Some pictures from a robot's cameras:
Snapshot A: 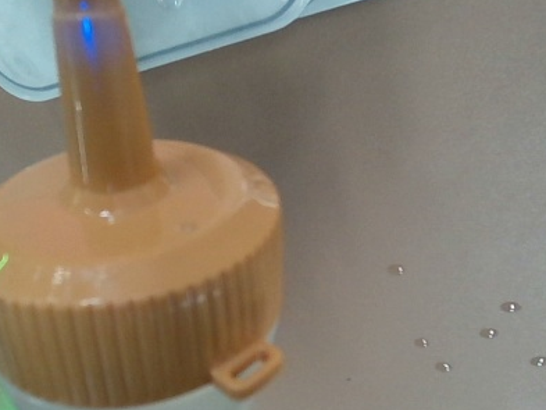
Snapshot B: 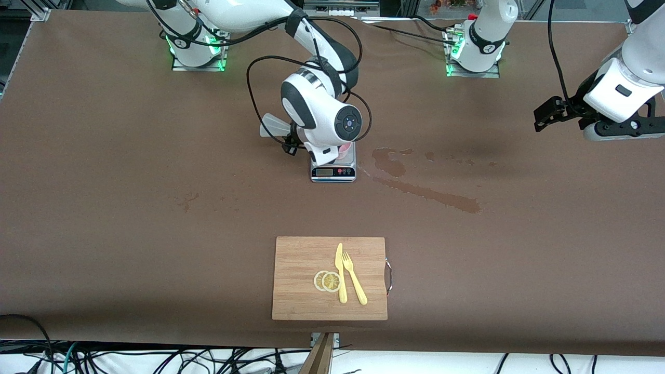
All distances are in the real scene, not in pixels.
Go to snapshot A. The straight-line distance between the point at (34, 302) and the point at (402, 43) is 20.8 centimeters.
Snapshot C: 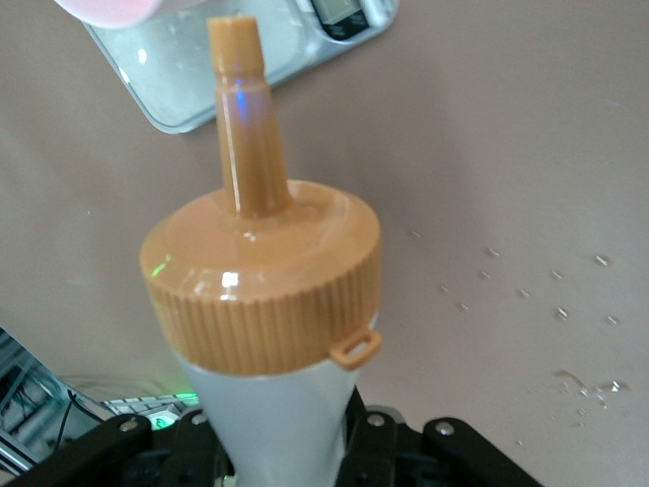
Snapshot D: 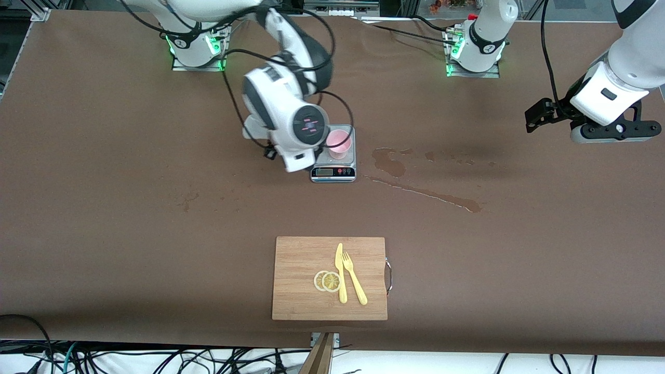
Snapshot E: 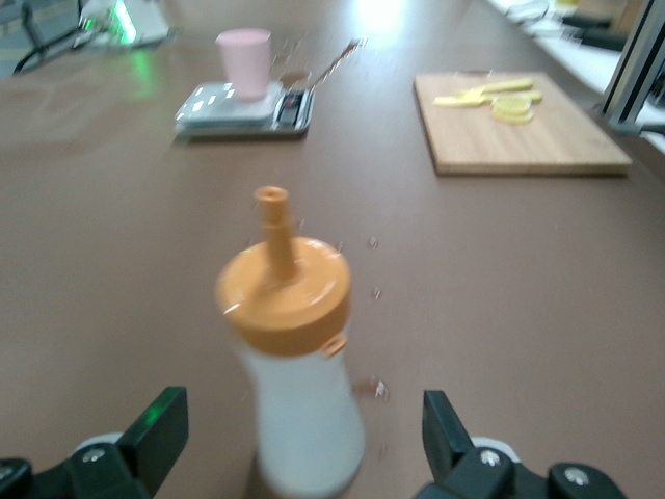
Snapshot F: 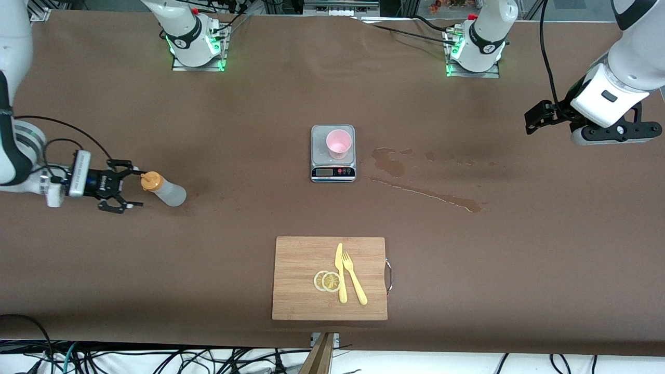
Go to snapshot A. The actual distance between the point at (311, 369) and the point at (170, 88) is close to 23.1 centimeters.
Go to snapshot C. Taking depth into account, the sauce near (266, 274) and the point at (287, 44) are 22.6 centimeters apart.
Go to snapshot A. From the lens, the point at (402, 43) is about 23.7 centimeters away.
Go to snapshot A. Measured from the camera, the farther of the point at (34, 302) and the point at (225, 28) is the point at (225, 28).
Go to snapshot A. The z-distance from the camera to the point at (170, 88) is 26.3 centimeters.
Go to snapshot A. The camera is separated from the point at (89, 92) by 7.4 centimeters.
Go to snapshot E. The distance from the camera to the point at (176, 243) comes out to 42.9 centimeters.
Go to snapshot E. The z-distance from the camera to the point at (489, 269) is 38.6 centimeters.
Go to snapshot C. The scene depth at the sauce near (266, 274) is 6.9 centimeters.
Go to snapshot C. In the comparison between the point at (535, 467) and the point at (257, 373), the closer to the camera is the point at (257, 373).
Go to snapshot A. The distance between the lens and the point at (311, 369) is 39.1 centimeters.
